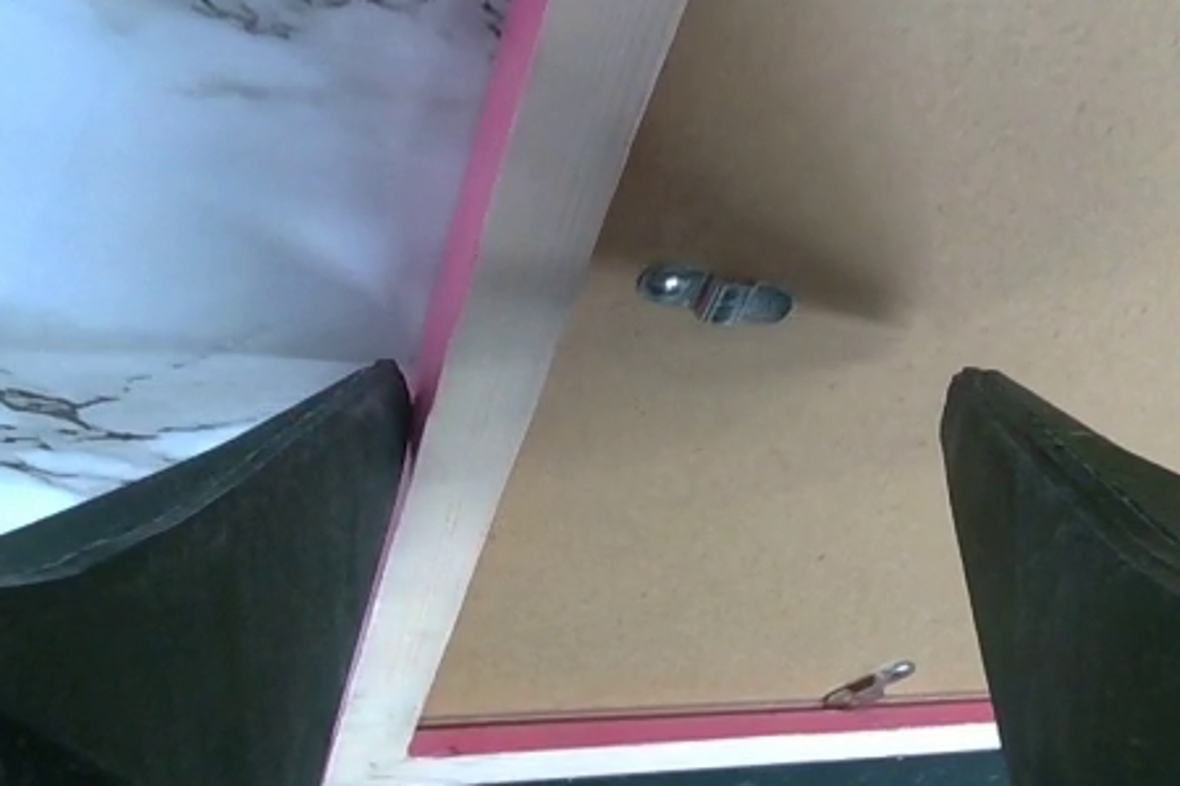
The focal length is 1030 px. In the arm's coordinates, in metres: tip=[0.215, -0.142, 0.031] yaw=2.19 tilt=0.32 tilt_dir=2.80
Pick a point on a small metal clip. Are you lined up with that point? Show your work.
Small metal clip: at (866, 687)
Spot straight below the gripper: (658, 326)
Error right in the image ~ 0.047 m
Error up in the image ~ -0.142 m
Image right, in the arm's axes = (cos(yaw), sin(yaw)) = (cos(2.19), sin(2.19)) = (-0.580, 0.814)
Image up, in the arm's axes = (-sin(yaw), cos(yaw)) = (-0.814, -0.580)
Move = error right * image right + error up * image up = 0.047 * (-0.580, 0.814) + (-0.142) * (-0.814, -0.580) = (0.088, 0.121) m
Target = tip + move = (0.215, -0.142) + (0.088, 0.121) = (0.303, -0.021) m
Distance to move = sqrt(0.088**2 + 0.121**2) = 0.150 m
Lined up (within 0.02 m)? 0.150 >= 0.02, so no
